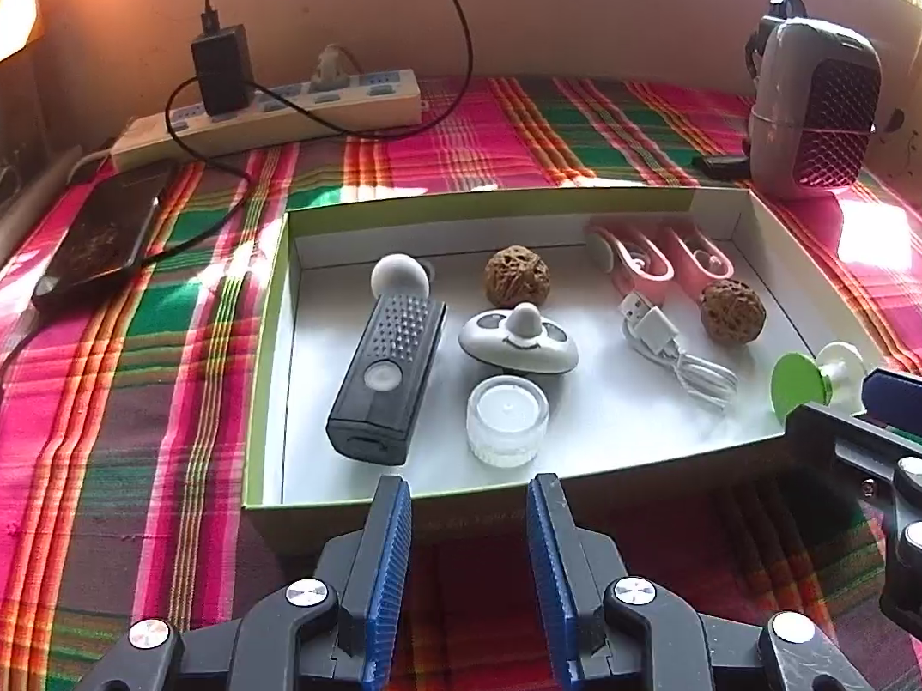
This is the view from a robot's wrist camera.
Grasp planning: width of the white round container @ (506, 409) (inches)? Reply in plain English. The white round container @ (506, 409): about 1.0 inches.
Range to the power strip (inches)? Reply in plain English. Roughly 14.0 inches.
